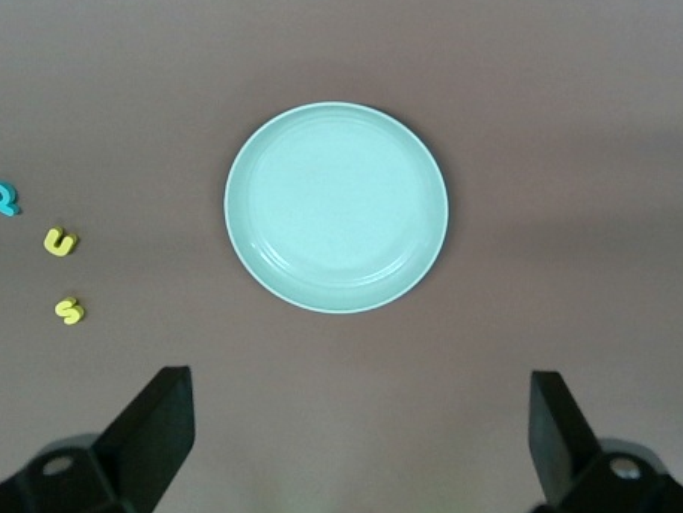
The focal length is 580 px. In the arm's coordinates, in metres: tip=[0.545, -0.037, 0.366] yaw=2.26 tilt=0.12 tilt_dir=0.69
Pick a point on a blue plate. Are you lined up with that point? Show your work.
Blue plate: pixel (336, 197)
Where the gripper would land: (388, 144)
Gap right in the image ~ -0.049 m
Gap up in the image ~ -0.049 m
Image right, in the arm's axes = (cos(yaw), sin(yaw)) = (cos(2.26), sin(2.26)) = (-0.636, 0.772)
Image up, in the arm's axes = (-sin(yaw), cos(yaw)) = (-0.772, -0.636)
Move = gap right * image right + gap up * image up = -0.049 * (-0.636, 0.772) + (-0.049) * (-0.772, -0.636) = (0.069, -0.007) m
Goal = tip + move = (0.545, -0.037) + (0.069, -0.007) = (0.614, -0.044) m
Distance to move = sqrt(0.069**2 + (-0.007)**2) = 0.069 m
Lined up (within 0.02 m)? 0.069 >= 0.02, so no
